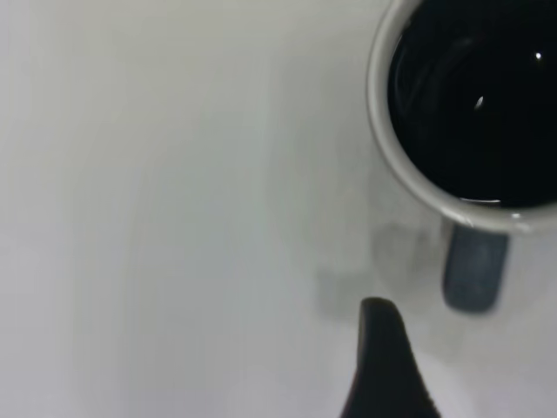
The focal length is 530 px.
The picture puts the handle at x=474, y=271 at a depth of 225 millimeters.
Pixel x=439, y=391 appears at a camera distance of 272 millimeters.
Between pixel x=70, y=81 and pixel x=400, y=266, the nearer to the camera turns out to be pixel x=400, y=266.
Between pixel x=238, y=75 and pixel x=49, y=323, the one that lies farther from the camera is pixel x=49, y=323.
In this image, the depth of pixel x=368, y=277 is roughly 275 millimeters.
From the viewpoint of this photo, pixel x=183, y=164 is 300 millimeters away.
